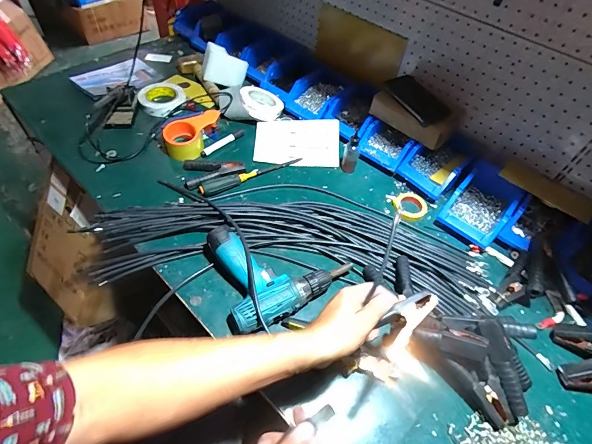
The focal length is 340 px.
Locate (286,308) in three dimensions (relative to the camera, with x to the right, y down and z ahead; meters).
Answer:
(-0.016, 0.144, 0.562)

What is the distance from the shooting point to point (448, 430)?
50.1cm

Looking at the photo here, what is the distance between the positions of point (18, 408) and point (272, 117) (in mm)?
781

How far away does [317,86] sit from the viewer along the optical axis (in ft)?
3.10

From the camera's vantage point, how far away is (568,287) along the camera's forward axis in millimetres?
604

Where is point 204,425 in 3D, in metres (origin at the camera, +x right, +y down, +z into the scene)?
(-0.158, 0.350, 0.581)

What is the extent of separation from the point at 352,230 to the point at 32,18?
6.977 ft

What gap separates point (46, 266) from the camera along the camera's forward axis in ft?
3.04

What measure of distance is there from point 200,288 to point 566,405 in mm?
634

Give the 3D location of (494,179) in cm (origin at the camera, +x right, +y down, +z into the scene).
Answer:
(46.2, -9.9, 78.4)

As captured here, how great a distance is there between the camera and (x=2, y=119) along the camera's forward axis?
64.94 inches

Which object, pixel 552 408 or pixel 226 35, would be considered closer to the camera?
pixel 552 408

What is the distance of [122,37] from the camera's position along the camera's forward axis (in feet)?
6.46

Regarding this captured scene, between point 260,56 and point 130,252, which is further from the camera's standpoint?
point 260,56

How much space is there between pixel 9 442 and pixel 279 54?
106.3cm

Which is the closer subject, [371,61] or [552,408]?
[552,408]

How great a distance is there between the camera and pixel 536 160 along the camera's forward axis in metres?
0.74

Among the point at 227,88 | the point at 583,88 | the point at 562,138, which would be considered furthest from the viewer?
the point at 227,88

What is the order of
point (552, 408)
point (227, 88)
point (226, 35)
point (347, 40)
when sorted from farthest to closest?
1. point (347, 40)
2. point (226, 35)
3. point (227, 88)
4. point (552, 408)

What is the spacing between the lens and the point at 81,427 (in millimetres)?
303

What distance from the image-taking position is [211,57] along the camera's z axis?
926mm

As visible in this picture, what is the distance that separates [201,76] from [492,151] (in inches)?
31.06

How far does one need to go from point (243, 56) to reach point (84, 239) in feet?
2.18
